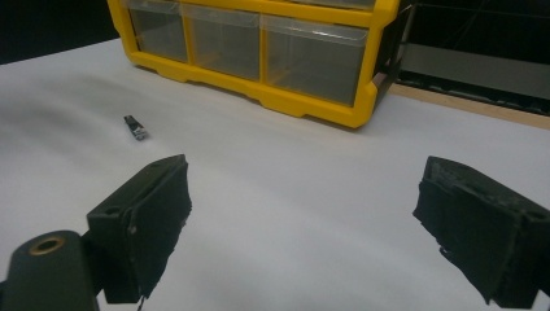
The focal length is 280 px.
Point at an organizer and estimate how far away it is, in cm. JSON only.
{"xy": [302, 55], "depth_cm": 30.2}
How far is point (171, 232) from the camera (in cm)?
8.1
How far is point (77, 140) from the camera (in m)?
0.285
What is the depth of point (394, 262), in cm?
18.2
